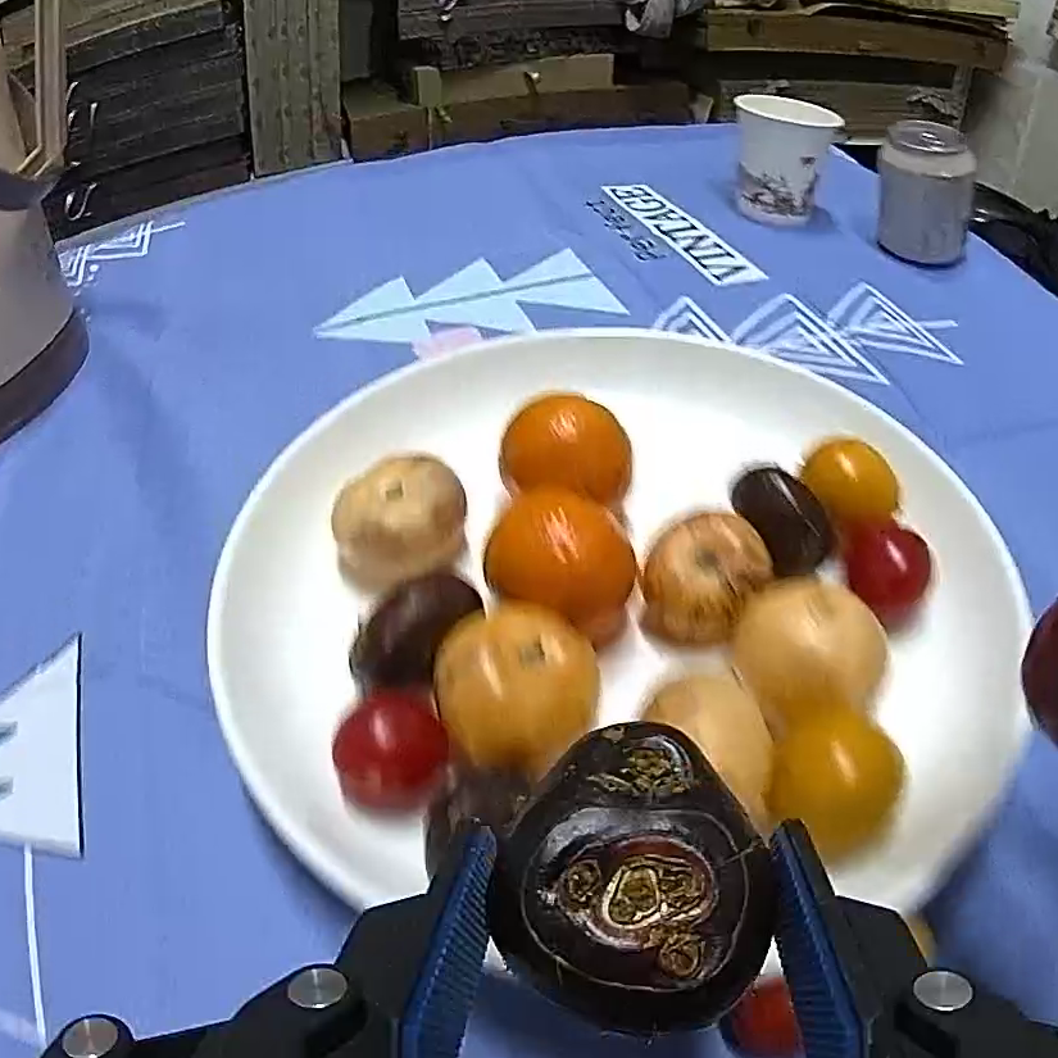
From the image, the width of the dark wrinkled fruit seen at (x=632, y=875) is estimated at 0.042 m.
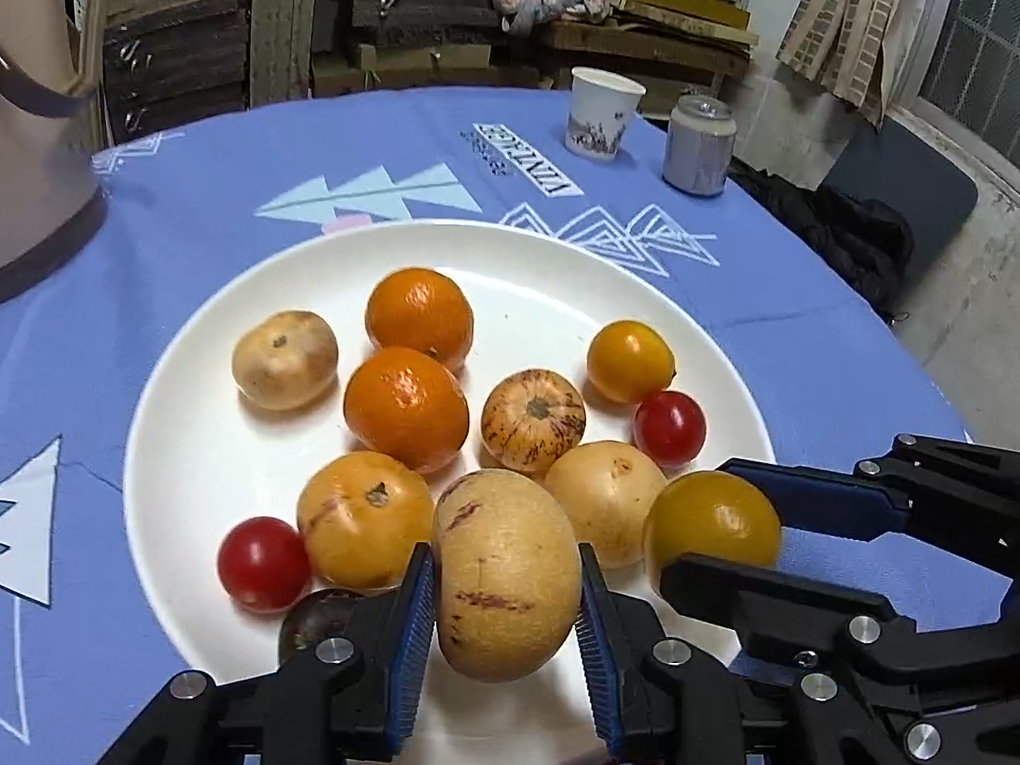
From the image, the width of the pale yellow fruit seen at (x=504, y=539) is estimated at 0.030 m.
